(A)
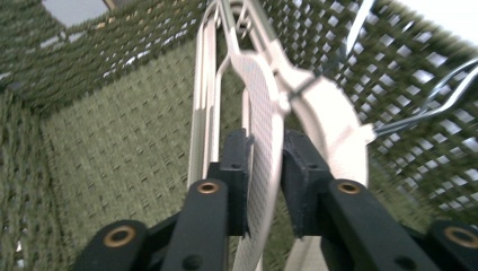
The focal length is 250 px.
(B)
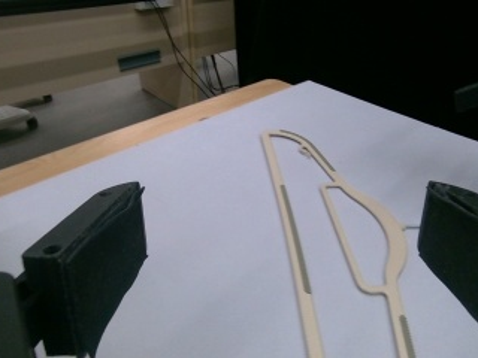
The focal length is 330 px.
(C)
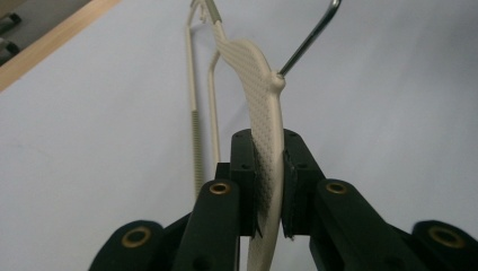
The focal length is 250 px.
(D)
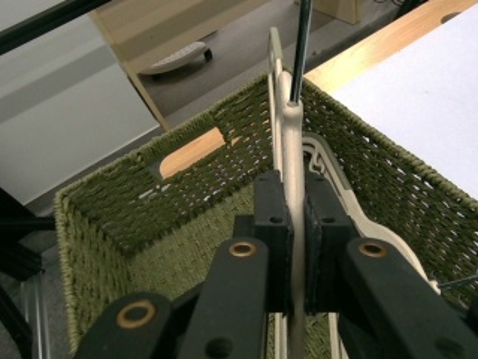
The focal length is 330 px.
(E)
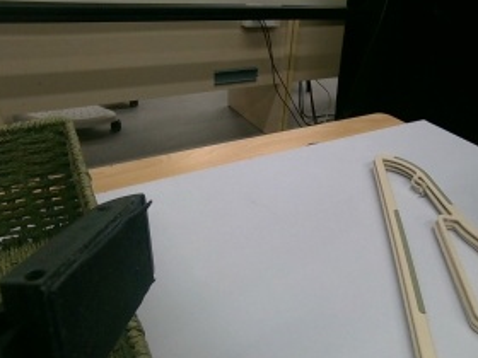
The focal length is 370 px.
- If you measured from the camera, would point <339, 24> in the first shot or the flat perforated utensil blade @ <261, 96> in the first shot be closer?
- Should be the flat perforated utensil blade @ <261, 96> in the first shot.
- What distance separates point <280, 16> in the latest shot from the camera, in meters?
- Looks like 1.258 m.
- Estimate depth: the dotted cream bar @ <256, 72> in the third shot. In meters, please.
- It's about 0.096 m away.
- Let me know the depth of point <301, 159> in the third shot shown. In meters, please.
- Estimated at 0.081 m.
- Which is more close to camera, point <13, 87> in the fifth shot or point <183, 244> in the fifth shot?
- That would be point <183, 244> in the fifth shot.
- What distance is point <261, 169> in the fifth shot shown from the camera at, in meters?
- It's roughly 0.516 m from the lens.
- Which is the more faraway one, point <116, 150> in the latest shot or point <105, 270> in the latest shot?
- Point <116, 150> in the latest shot is further.
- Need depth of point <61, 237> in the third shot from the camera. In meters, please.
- Approximately 0.189 m.
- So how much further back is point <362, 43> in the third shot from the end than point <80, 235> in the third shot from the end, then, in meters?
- Just about 0.050 m.
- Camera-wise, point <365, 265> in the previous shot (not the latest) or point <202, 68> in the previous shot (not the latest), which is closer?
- Point <365, 265> in the previous shot (not the latest) is closer to the camera.
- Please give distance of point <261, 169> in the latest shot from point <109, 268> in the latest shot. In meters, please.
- Around 0.442 m, point to point.
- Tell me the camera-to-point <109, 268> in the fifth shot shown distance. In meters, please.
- About 0.079 m from the camera.
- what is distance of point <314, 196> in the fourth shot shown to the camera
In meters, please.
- The depth is 0.090 m.
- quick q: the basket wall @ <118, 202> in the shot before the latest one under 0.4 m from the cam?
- yes
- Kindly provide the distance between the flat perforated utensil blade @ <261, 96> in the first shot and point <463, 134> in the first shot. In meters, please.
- approx 0.109 m
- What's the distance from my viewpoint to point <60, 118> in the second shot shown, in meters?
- Its depth is about 1.799 m.
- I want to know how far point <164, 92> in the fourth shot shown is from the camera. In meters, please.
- 1.823 m or so.
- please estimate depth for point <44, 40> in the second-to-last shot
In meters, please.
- I'd say 1.135 m.
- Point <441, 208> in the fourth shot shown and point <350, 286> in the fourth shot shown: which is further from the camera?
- Point <441, 208> in the fourth shot shown is further away.
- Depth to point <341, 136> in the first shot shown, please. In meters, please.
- Roughly 0.092 m from the viewpoint.
